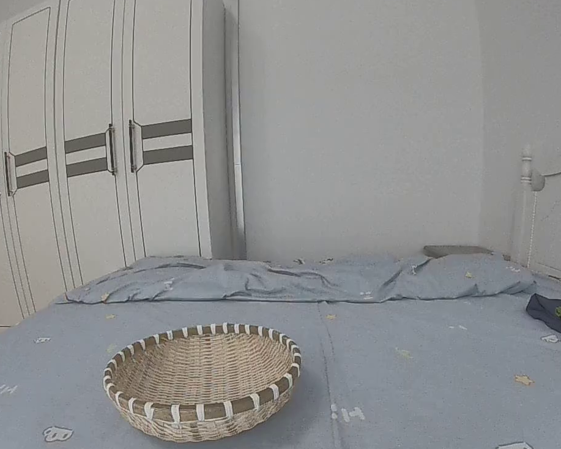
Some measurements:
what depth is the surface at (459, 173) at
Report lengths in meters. 1.89
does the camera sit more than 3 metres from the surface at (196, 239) No.
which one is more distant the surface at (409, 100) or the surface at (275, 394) surface at (409, 100)
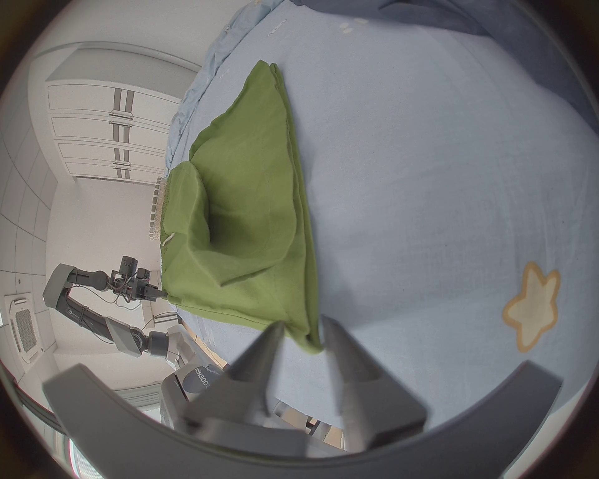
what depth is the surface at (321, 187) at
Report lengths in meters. 0.10
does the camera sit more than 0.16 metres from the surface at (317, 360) No.
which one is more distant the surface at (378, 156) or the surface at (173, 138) surface at (173, 138)
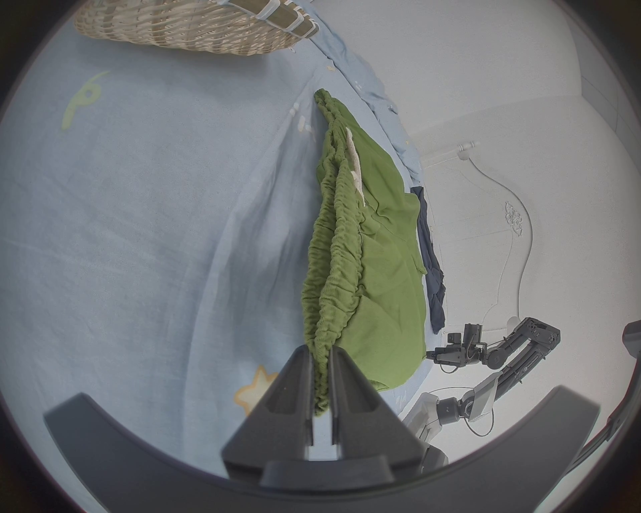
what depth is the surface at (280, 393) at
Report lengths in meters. 0.05
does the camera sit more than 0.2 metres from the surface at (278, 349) No.
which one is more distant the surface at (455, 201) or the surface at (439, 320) surface at (455, 201)
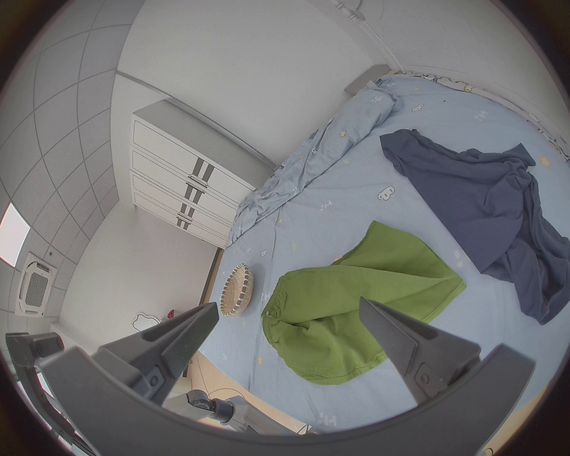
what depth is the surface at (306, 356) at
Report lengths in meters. 0.29
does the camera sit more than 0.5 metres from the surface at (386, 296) No.
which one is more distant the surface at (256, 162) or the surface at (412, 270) surface at (256, 162)
